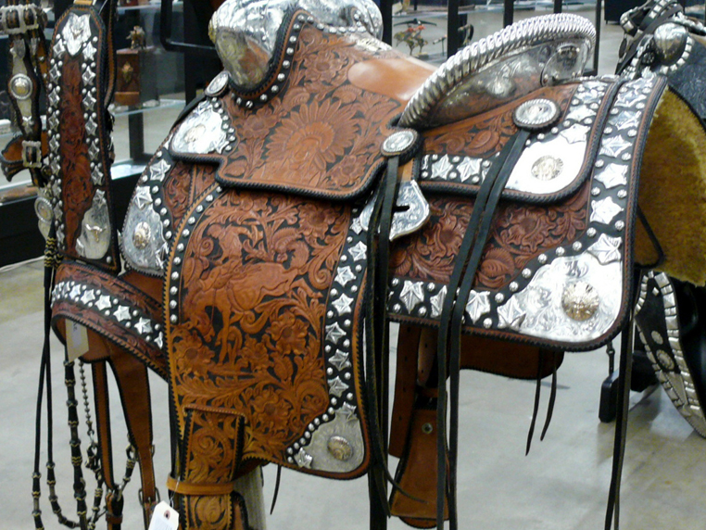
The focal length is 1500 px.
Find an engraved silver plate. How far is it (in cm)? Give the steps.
Position in the image: (94, 230)
Endpoints: (90, 258), (100, 191)
Size in pixels = sqrt((100 - 90)**2 + (258 - 191)**2) = 68 px
True size ~ 8.7 cm
Depth = focal length * true size / size in pixels = 1500 * 8.7 / 68 = 191.9 cm
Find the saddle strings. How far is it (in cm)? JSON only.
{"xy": [620, 449], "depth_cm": 182.9}
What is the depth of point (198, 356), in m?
1.76
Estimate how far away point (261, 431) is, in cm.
175.3
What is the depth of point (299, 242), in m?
1.73
